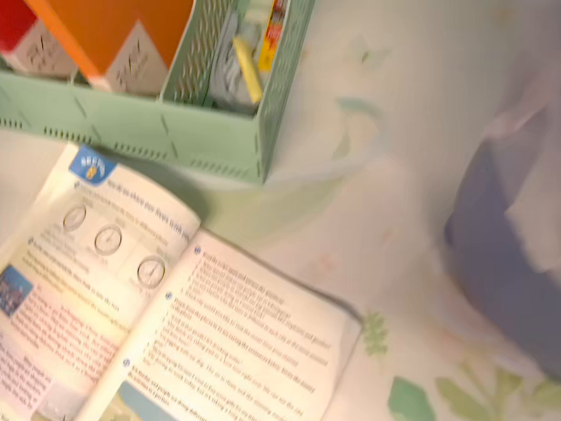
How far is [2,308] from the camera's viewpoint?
32.7cm

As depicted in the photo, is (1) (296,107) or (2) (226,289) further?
(1) (296,107)

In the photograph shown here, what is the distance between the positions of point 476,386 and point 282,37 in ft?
1.005

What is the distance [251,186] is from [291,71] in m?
0.121

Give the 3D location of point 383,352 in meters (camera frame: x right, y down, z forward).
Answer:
(0.082, 0.110, 0.360)

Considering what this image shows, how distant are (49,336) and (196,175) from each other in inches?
7.56

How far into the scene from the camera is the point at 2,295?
1.098ft

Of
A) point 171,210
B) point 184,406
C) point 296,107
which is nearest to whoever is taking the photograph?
point 184,406

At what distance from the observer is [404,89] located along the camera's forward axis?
18.51 inches

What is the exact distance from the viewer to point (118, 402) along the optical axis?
0.328 meters

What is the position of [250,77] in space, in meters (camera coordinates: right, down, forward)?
(-0.032, -0.119, 0.424)

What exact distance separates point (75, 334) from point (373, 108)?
1.139ft

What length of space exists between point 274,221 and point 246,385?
5.50 inches

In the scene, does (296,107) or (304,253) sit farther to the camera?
(296,107)

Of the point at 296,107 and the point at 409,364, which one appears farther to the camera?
the point at 296,107

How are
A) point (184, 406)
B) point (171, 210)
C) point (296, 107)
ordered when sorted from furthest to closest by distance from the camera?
point (296, 107) → point (171, 210) → point (184, 406)

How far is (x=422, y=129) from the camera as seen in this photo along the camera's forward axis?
1.476ft

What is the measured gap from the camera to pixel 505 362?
1.186 ft

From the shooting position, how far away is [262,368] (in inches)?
13.56

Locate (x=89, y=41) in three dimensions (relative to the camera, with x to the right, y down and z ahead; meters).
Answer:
(-0.143, -0.117, 0.308)

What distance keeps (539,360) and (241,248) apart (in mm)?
241

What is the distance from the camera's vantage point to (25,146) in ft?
1.417

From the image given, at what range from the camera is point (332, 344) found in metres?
0.358
